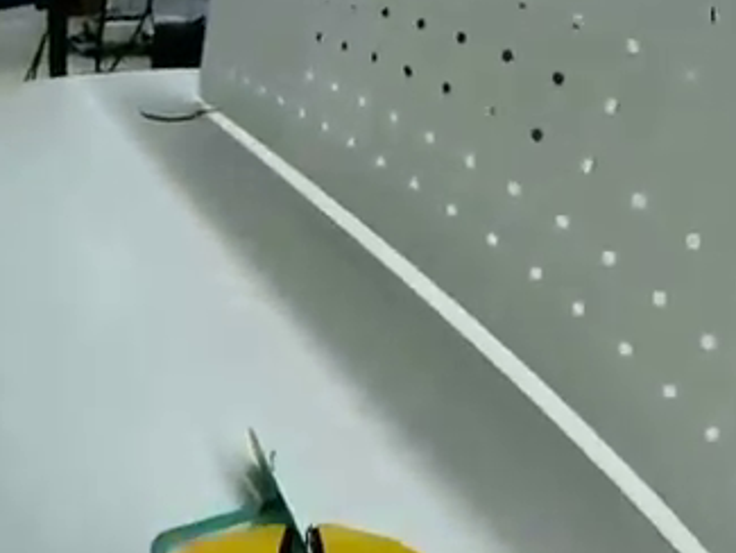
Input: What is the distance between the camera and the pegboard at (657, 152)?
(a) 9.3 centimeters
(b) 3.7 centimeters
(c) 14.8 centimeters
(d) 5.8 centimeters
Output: c
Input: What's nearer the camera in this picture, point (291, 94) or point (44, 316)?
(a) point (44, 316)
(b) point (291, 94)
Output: a
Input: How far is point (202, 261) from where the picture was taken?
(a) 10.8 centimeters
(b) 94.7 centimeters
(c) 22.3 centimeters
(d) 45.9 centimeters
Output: c
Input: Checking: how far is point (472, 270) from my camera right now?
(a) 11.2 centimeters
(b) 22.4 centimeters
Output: b
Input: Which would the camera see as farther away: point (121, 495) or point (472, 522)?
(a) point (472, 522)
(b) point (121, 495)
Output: a
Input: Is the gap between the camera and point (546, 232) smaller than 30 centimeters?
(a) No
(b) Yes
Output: b
